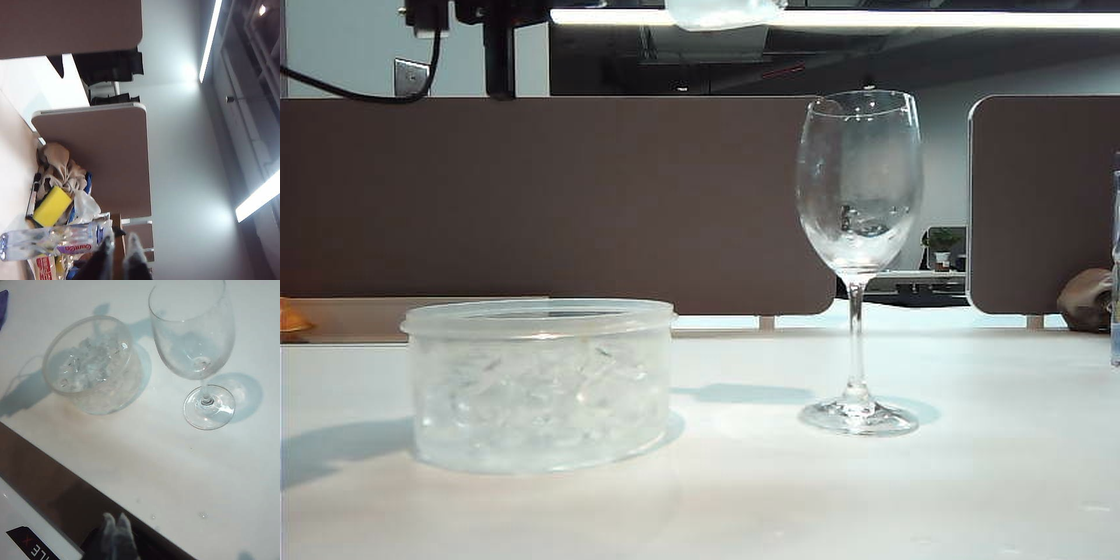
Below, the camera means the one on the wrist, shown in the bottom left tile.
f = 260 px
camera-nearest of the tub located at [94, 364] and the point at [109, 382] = The point at [109, 382].
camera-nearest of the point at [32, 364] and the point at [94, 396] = The point at [94, 396].
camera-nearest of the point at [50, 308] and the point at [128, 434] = The point at [128, 434].
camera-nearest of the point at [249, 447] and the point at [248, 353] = The point at [249, 447].
